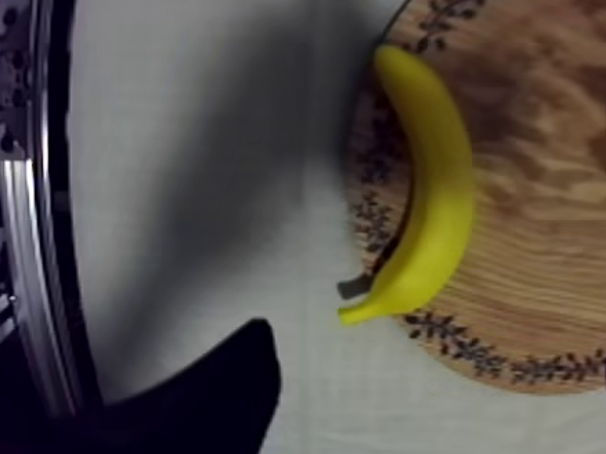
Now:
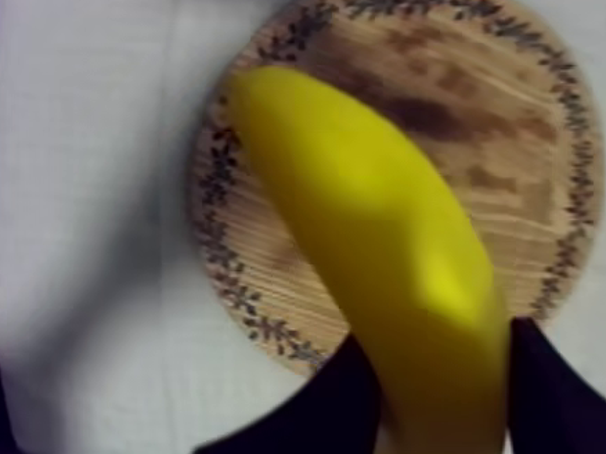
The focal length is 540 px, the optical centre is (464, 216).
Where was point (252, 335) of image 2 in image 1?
[414, 334]
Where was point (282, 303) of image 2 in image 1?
[453, 298]
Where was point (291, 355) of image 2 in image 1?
[455, 354]
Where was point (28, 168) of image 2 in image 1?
[136, 141]
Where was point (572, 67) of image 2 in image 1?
out of view
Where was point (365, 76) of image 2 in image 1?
[550, 40]
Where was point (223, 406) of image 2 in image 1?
[366, 409]
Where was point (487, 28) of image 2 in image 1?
out of view
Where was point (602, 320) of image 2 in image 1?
out of view
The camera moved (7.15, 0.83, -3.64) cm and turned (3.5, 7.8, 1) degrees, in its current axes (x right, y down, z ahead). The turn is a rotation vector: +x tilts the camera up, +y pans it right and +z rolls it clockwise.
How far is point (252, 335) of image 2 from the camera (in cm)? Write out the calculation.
Same point in image 1: (414, 334)
Lens distortion: too large to triangulate
Depth ~ 33.8 cm
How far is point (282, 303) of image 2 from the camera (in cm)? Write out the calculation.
Same point in image 1: (453, 298)
Lens distortion: too large to triangulate
Depth ~ 34.6 cm
